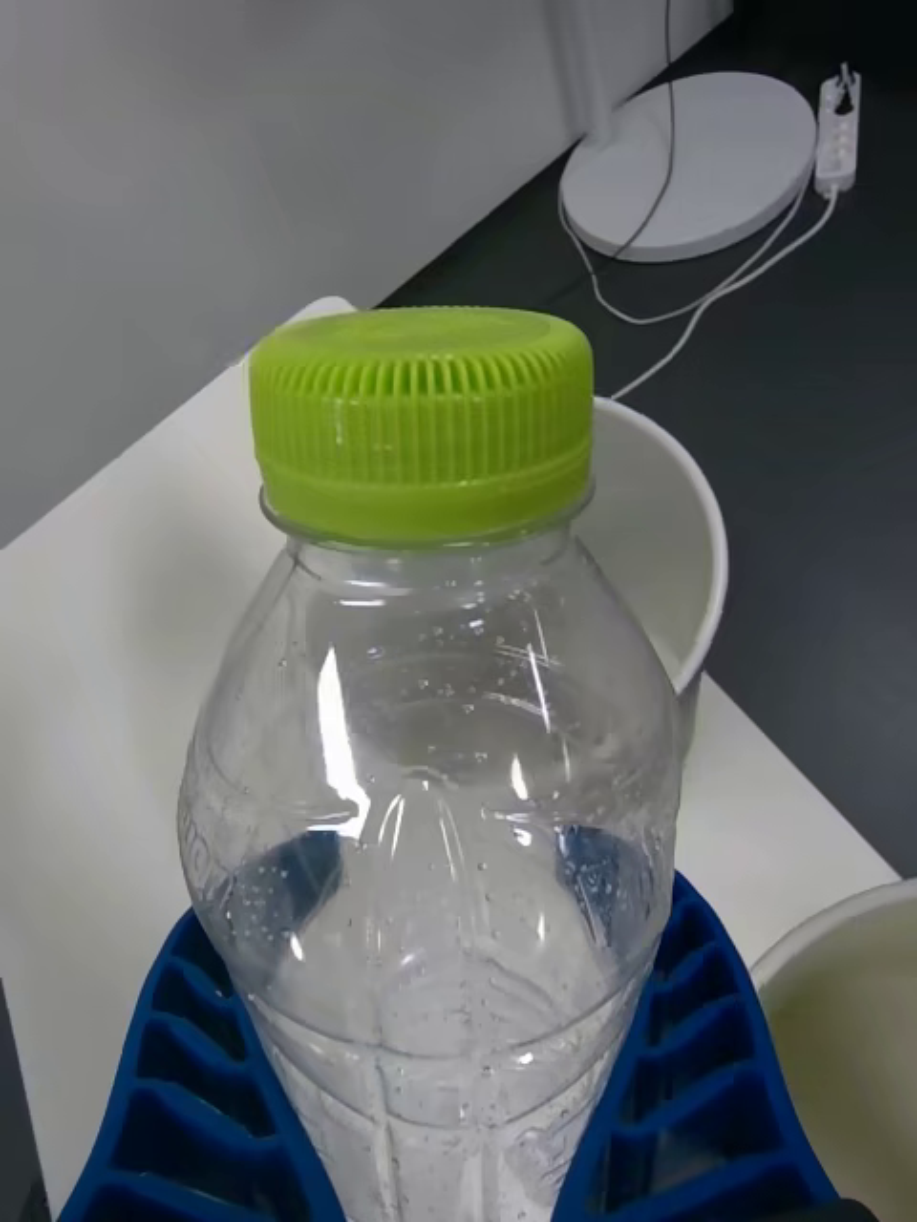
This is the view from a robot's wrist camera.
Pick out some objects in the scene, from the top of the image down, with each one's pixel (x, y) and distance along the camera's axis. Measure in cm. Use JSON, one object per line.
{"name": "white power strip", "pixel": [839, 96], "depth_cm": 160.9}
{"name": "white round lamp base", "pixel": [746, 144], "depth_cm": 164.0}
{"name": "white bucket", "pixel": [654, 522], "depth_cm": 39.7}

